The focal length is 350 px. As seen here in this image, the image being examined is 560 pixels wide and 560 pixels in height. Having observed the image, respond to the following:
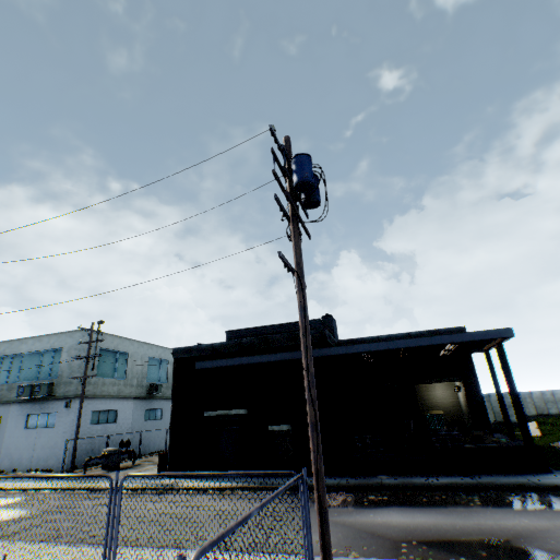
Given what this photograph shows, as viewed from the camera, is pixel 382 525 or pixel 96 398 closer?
pixel 382 525

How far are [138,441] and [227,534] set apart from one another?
33.6 m

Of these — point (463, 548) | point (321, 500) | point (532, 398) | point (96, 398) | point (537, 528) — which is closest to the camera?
point (321, 500)

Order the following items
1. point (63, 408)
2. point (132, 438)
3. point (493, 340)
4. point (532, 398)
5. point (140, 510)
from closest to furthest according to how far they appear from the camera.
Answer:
point (140, 510) < point (493, 340) < point (63, 408) < point (132, 438) < point (532, 398)

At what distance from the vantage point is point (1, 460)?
87.3ft

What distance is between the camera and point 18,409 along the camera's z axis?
27602mm

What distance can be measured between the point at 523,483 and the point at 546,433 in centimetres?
2154

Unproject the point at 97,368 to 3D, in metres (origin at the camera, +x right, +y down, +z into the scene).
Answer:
(-14.97, 7.16, 28.69)

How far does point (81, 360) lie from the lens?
27.1 m

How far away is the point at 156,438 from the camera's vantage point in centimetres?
3447

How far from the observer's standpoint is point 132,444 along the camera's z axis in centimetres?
3126

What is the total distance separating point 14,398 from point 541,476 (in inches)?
1351

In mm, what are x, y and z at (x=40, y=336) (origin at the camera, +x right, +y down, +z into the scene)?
(-20050, 4680, 29072)

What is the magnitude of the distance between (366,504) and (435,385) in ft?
56.8

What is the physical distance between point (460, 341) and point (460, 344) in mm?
2337

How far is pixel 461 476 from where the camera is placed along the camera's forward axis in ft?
52.2

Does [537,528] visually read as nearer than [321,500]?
No

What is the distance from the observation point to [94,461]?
89.1 ft

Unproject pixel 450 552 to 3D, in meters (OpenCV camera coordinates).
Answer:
(3.98, 6.39, 8.69)

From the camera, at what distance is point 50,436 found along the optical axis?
26.0 meters

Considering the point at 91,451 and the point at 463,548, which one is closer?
the point at 463,548

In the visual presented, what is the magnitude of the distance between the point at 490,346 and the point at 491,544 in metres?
11.9

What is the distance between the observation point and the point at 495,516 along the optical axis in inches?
435
